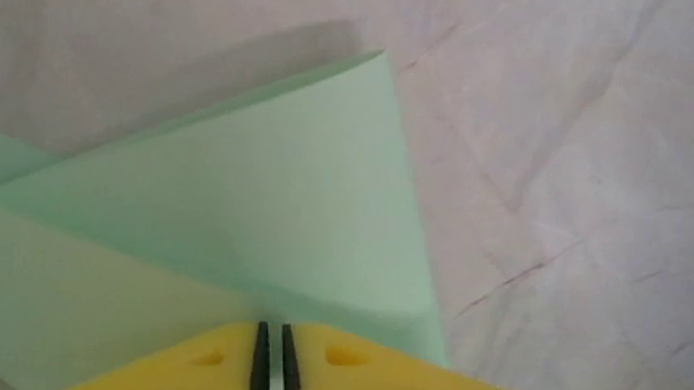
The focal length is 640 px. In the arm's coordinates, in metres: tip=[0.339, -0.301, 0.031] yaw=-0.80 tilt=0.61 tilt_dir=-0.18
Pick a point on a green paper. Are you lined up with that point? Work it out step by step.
Green paper: pixel (233, 212)
Spot straight below the gripper: (243, 329)
Offset right in the picture ≈ -0.001 m
Offset up in the picture ≈ 0.019 m
Picture right, in the arm's axes = (cos(yaw), sin(yaw)) = (cos(-0.80), sin(-0.80)) = (0.697, -0.717)
Picture up, in the arm's axes = (-sin(yaw), cos(yaw)) = (0.717, 0.697)
Move = offset right · picture right + offset up · picture up = -0.001 · (0.697, -0.717) + 0.019 · (0.717, 0.697) = (0.013, 0.014) m
Target = tip + move = (0.339, -0.301) + (0.013, 0.014) = (0.352, -0.287) m
Distance to move = √(0.013² + 0.014²) = 0.019 m
Lined up (within 0.02 m)? 0.019 < 0.02, so yes
